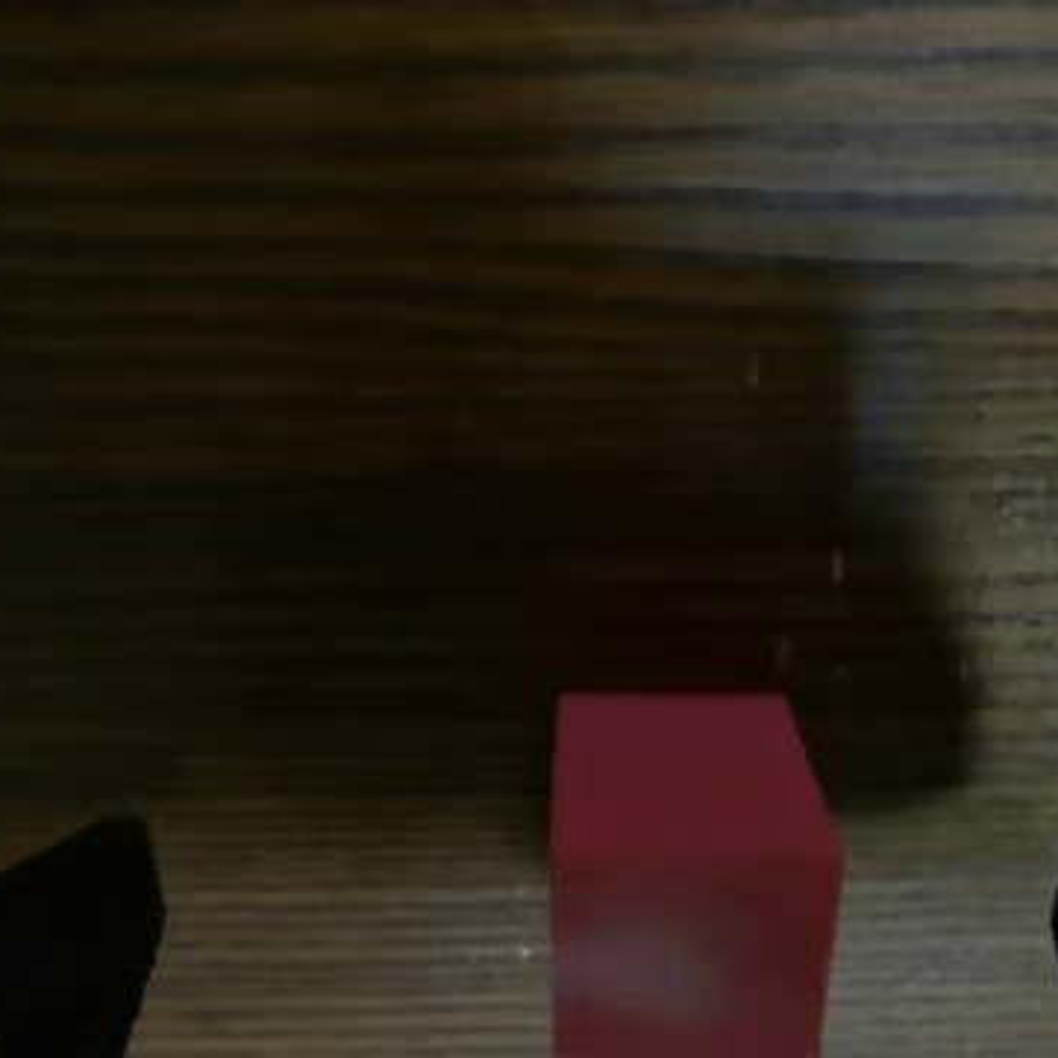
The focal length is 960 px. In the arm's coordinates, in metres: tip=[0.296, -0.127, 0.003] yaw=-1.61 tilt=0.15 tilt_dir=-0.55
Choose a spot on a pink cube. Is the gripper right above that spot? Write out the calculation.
Pink cube: at (689, 862)
Spot straight below the gripper: (598, 883)
Gap right in the image ≈ 0.008 m
Gap up in the image ≈ 0.012 m
Image right, in the arm's axes = (cos(yaw), sin(yaw)) = (cos(-1.61), sin(-1.61)) = (-0.039, -0.999)
Image up, in the arm's axes = (-sin(yaw), cos(yaw)) = (0.999, -0.039)
Move = gap right × image right + gap up × image up = 0.008 × (-0.039, -0.999) + 0.012 × (0.999, -0.039) = (0.012, -0.008) m
Goal = tip + move = (0.296, -0.127) + (0.012, -0.008) = (0.308, -0.135) m
Length of the move = √(0.012² + (-0.008)²) = 0.014 m
Lined up (within 0.02 m)? 0.014 < 0.02, so yes
